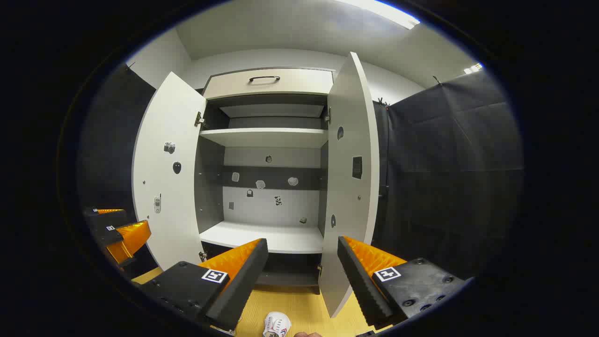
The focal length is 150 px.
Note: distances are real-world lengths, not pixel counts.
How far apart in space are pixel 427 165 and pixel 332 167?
0.809m

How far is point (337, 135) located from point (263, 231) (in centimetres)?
53.3

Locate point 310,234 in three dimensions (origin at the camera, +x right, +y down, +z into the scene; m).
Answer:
(0.044, 0.306, 0.596)

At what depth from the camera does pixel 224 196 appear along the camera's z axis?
715mm

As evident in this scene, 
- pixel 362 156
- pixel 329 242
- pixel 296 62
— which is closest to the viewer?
pixel 362 156

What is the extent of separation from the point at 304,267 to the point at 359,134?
666mm

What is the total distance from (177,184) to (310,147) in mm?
603

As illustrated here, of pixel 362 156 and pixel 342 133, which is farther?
pixel 342 133

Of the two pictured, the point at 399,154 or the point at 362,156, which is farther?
the point at 399,154

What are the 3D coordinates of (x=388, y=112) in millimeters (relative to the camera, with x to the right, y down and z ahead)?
(824, -634, 1133)

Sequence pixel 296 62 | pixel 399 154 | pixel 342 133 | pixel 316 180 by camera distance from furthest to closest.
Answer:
1. pixel 296 62
2. pixel 399 154
3. pixel 316 180
4. pixel 342 133

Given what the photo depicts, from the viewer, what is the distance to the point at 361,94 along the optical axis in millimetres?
216

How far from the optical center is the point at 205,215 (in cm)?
52.1

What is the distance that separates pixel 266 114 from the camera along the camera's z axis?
69.5 centimetres

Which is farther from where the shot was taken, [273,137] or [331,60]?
[331,60]

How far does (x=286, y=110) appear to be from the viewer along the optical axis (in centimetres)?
64.2

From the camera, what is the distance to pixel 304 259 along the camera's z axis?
644 millimetres

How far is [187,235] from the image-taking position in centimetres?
35.6

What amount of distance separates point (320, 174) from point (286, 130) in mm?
333

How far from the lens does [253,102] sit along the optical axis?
1.704 ft

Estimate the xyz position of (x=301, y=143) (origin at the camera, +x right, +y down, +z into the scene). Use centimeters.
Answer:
(0.3, -14.3, 64.7)

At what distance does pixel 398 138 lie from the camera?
3.324 ft

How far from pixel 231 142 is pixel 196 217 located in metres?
0.399
